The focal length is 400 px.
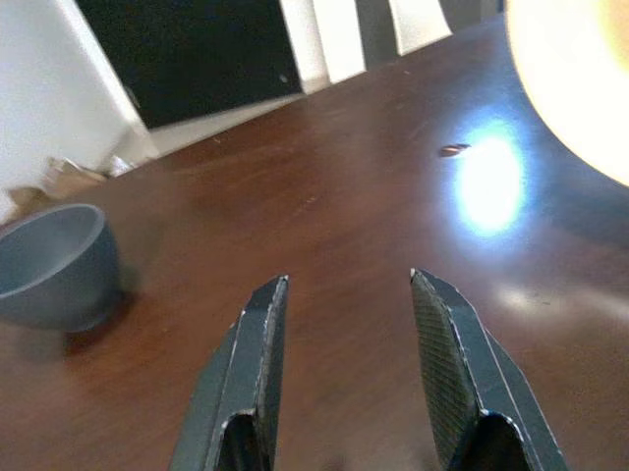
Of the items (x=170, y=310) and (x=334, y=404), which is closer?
(x=334, y=404)

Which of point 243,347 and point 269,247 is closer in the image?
point 243,347

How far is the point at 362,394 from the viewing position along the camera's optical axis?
19.9 centimetres

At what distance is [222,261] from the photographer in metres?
0.313

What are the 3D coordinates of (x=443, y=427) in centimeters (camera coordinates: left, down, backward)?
(-2.6, 3.9, -7.9)

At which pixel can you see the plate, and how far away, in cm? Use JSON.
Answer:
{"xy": [579, 78], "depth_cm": 21.8}

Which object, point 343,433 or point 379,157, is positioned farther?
point 379,157

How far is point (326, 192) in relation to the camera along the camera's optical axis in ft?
1.154

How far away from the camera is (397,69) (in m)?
0.540

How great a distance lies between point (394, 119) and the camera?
42.8 centimetres

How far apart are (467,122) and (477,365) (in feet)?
1.168

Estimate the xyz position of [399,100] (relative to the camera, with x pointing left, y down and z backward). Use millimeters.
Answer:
(-99, -151, -460)

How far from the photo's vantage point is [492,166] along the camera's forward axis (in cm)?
31.7

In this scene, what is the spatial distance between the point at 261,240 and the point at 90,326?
13.9 centimetres

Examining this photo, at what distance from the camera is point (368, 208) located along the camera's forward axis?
0.319m

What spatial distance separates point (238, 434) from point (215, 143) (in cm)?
46.5

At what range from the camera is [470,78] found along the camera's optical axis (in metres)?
0.460

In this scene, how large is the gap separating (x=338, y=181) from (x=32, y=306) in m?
0.245
